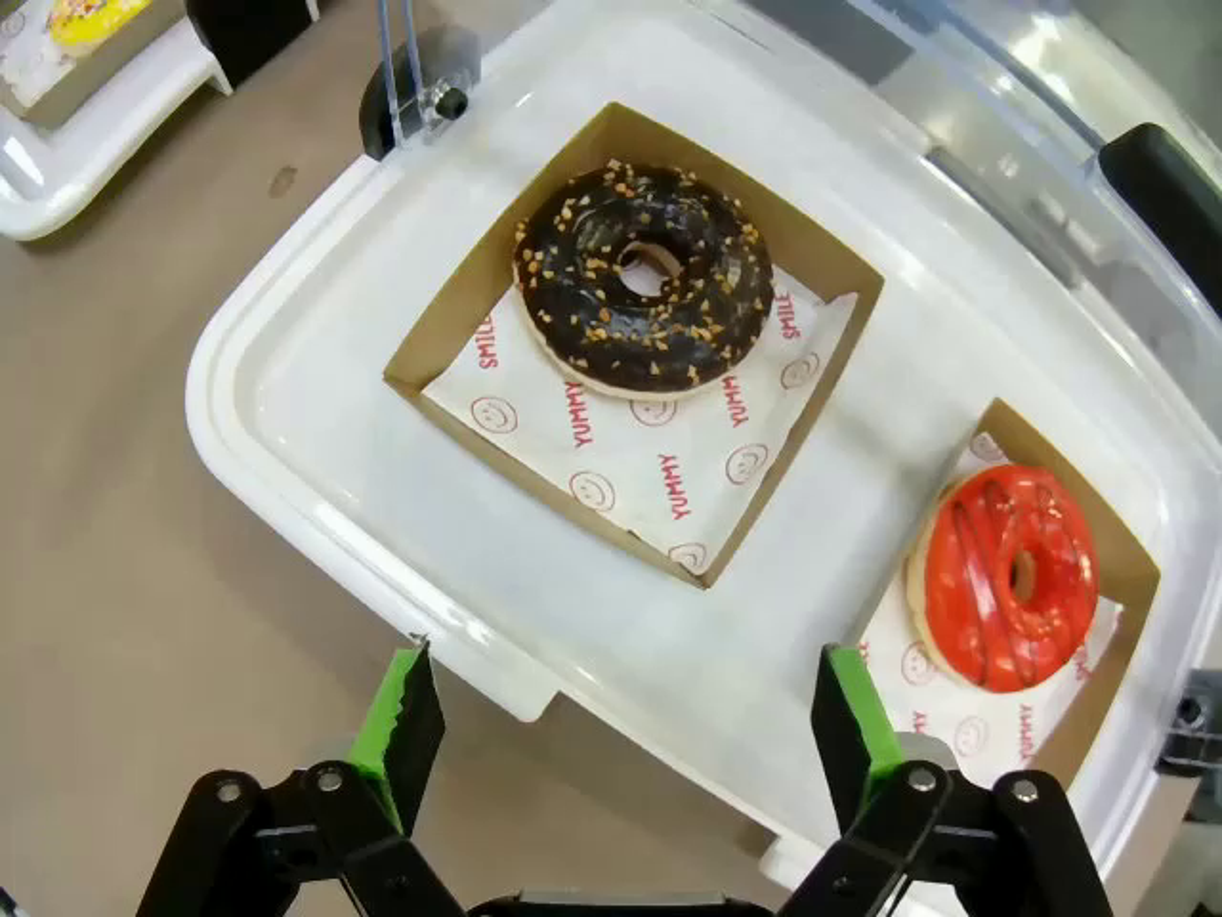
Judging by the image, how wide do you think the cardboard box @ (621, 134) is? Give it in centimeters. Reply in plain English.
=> The cardboard box @ (621, 134): about 13.3 centimetres.
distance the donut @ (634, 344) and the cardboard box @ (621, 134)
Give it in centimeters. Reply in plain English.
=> They're about 9.4 centimetres apart.
